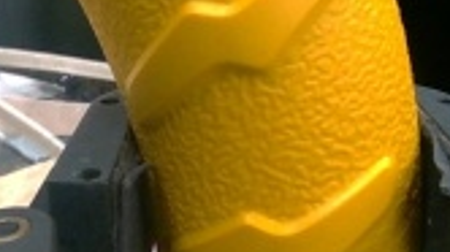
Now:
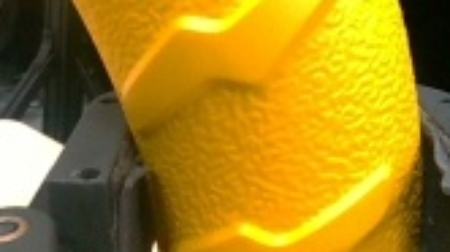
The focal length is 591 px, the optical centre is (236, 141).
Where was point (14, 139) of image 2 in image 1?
hidden
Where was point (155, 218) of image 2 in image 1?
on the gripper
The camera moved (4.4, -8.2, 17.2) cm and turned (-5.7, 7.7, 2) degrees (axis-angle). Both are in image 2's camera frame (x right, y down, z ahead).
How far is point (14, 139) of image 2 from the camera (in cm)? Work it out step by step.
Same point in image 1: hidden, so can't triangulate
Depth by eye: about 59.1 cm
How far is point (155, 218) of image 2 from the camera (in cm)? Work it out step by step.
Same point in image 1: it moves with the camera, so can't triangulate
Depth by eye: about 9.0 cm
